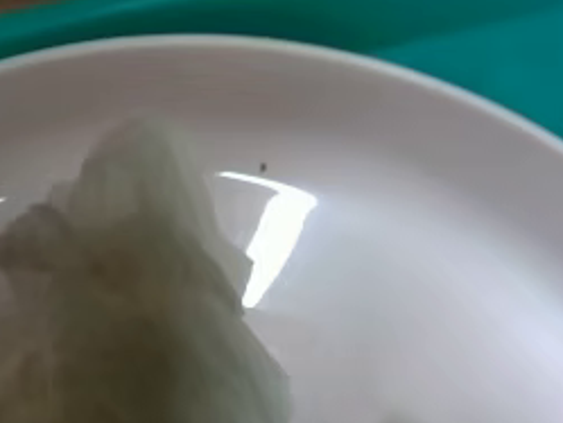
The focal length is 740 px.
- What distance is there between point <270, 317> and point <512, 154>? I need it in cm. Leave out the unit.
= 4.1
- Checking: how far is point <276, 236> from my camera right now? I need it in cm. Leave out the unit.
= 11.7
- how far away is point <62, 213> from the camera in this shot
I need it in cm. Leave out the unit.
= 10.8
